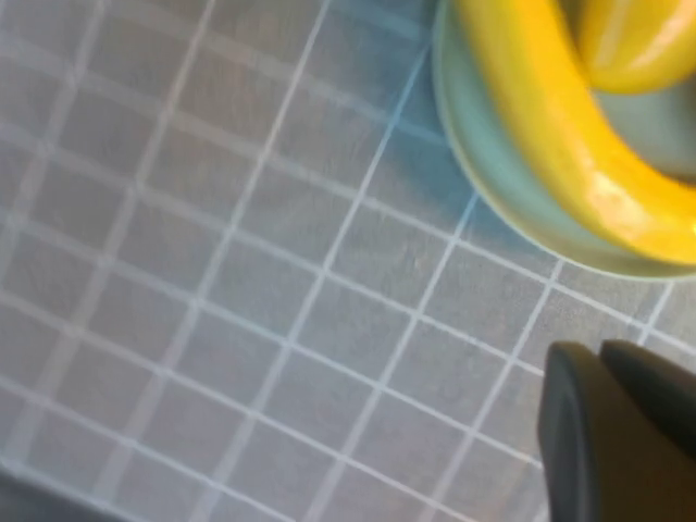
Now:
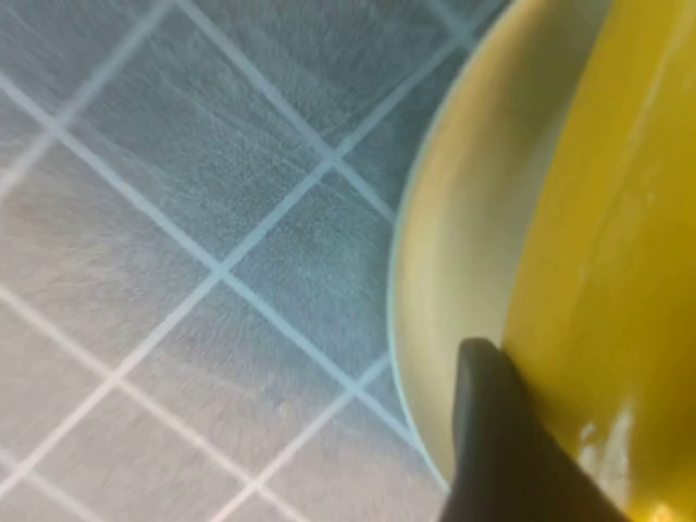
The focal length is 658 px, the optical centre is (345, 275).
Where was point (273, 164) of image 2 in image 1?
[365, 129]
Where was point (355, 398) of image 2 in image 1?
[454, 243]
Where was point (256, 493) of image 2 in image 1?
[420, 319]
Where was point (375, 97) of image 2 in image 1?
[403, 75]
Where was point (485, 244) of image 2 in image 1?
[489, 126]
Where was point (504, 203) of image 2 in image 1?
[489, 101]
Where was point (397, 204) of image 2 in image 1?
[435, 125]
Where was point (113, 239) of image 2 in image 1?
[301, 197]
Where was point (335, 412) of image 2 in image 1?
[447, 256]
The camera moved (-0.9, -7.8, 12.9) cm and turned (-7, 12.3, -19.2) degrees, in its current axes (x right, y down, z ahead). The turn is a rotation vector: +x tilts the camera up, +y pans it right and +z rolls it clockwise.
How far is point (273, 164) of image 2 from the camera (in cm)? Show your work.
Match in image 1: (365, 129)
Lens distortion: small
Without the rotation = (365, 129) rotated by (7, -12.3, 19.2) degrees = (286, 33)
Shift in y = 33 − 164 = -131 px
Pixels from centre = 33 − 275 = -242 px
Depth = (focal length × move down − pixels from centre × move ahead) ÷ shift = (658 × (-7.8) − (-242) × 12.9) ÷ (-131) = (-5132.4 − (-3121.8)) ÷ (-131) = -2010.6 ÷ (-131) = 15.3 cm
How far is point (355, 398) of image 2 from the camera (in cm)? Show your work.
Match in image 1: (454, 243)
Lens distortion: small
Without the rotation = (454, 243) rotated by (7, -12.3, 19.2) degrees = (332, 178)
Shift in y = 178 − 398 = -220 px
Pixels from centre = 178 − 275 = -97 px
Depth = (focal length × move down − pixels from centre × move ahead) ÷ shift = (658 × (-7.8) − (-97) × 12.9) ÷ (-220) = (-5132.4 − (-1251.3)) ÷ (-220) = -3881.1 ÷ (-220) = 17.6 cm
